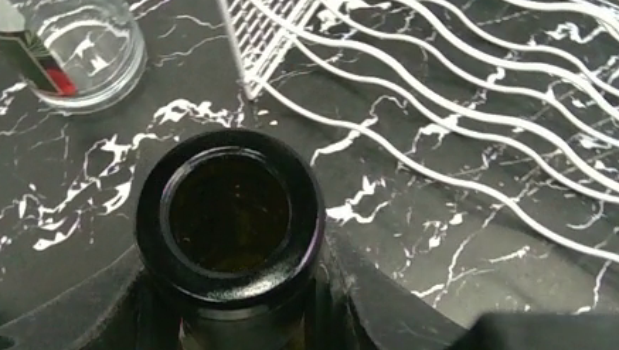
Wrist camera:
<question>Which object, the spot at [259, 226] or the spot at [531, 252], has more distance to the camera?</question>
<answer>the spot at [531, 252]</answer>
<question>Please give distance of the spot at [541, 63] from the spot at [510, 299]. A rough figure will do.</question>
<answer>around 7 inches</answer>
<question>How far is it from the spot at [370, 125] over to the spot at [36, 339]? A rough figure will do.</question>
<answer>around 15 inches</answer>
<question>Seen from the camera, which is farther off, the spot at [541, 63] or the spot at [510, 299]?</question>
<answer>the spot at [541, 63]</answer>
